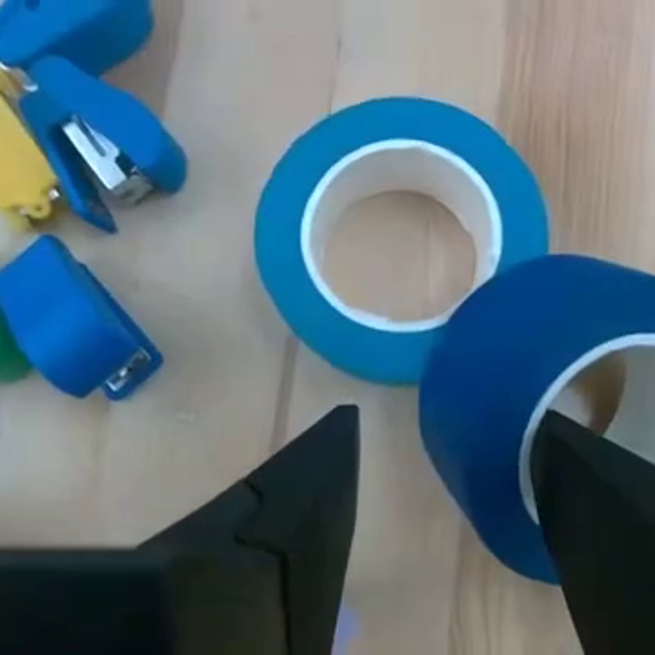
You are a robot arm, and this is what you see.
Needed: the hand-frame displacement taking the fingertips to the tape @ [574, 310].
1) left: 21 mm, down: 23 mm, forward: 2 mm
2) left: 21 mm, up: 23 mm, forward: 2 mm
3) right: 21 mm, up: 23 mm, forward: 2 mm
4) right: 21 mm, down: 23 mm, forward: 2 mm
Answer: 3
